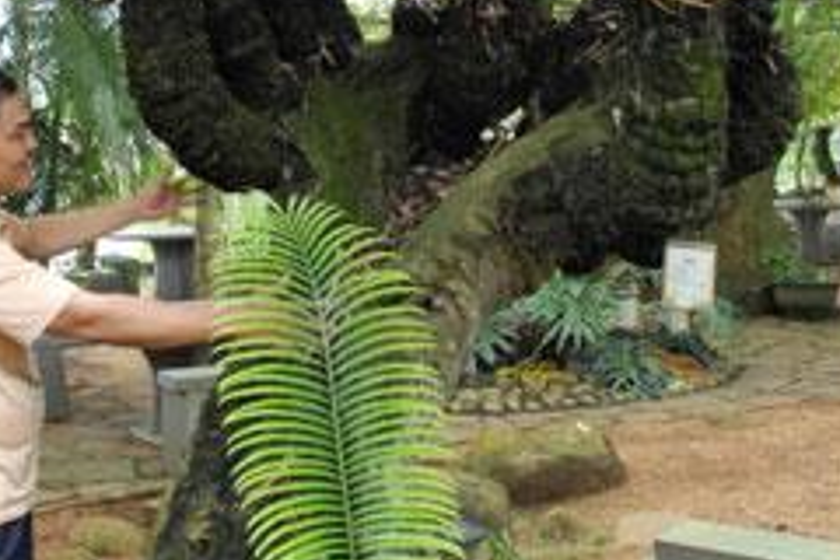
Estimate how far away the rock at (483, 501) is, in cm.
479.7
